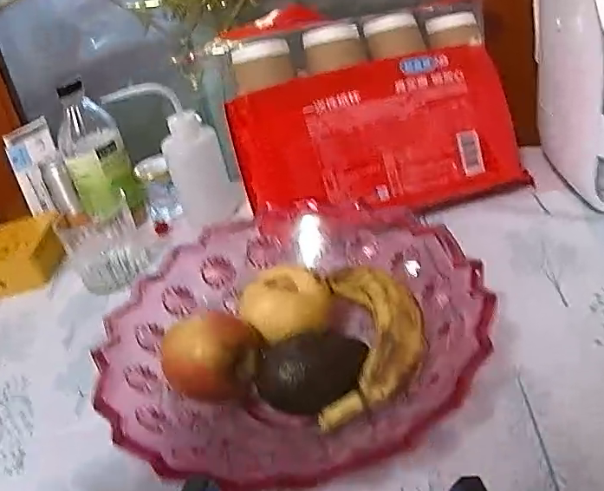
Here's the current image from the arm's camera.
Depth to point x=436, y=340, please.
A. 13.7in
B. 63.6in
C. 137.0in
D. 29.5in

A

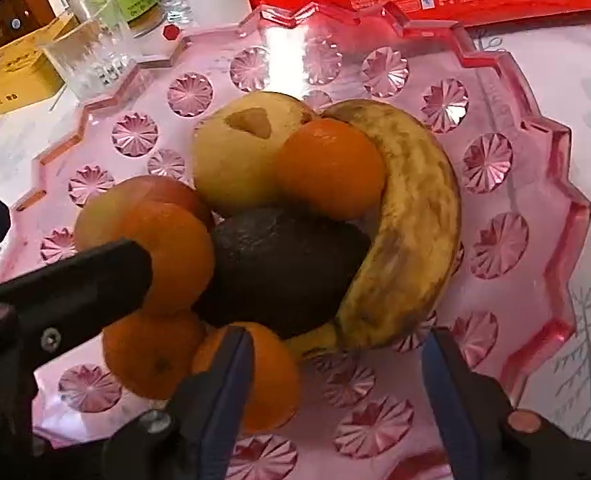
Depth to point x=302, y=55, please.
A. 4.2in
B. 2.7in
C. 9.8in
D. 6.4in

C

